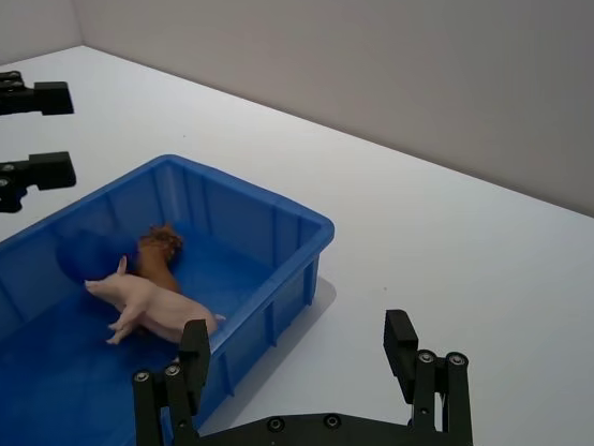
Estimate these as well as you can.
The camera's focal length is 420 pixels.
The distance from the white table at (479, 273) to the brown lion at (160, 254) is 10.7 inches.
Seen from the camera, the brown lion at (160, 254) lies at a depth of 13.1 inches.
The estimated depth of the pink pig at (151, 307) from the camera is 11.1 inches.
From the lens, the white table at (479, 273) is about 14.6 inches away.
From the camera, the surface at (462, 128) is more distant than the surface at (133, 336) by 6.6 inches.
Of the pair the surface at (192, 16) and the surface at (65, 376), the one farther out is the surface at (192, 16).
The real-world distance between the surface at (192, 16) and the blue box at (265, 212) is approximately 16.8 inches.
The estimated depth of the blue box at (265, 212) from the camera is 13.1 inches.
